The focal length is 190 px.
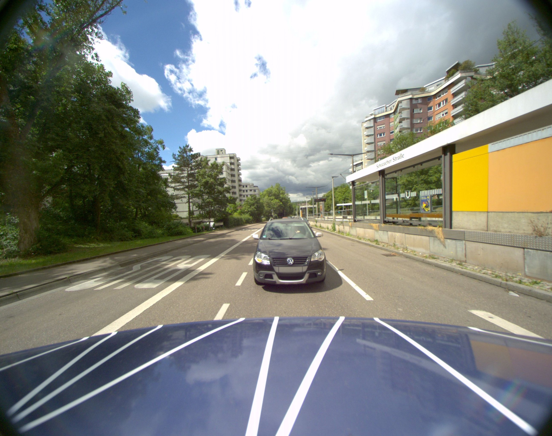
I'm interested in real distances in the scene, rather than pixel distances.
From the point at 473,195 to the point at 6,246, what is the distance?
17185 mm

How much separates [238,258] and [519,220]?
791 cm

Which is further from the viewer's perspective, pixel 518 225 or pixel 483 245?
pixel 483 245

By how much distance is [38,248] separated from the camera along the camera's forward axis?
26.9 feet

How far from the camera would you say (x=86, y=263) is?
7489 millimetres

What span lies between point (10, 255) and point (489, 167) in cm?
1624

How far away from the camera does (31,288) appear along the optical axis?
4.78 meters

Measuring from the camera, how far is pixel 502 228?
424 centimetres

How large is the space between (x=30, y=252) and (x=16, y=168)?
11.3 ft

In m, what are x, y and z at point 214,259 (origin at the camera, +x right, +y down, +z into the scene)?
(-2.61, 1.65, 8.15)

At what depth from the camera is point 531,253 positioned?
373 centimetres

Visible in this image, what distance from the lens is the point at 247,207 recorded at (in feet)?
163

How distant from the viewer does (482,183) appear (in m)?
4.59

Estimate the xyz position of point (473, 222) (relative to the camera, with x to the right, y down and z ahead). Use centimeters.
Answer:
(495, 6, 489)

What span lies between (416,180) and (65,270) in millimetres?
40480

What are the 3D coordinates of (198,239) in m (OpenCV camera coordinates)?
(-6.21, 1.52, 15.32)

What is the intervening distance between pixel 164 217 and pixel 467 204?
114 feet

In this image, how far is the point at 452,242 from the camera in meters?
5.42

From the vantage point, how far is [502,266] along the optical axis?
4.21 m

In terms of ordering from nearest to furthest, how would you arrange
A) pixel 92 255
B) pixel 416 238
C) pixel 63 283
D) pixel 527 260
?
pixel 527 260, pixel 63 283, pixel 416 238, pixel 92 255

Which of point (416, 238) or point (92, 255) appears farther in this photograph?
point (92, 255)

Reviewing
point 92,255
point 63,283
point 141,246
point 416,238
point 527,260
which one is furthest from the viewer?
point 141,246

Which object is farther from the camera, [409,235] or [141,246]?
[141,246]
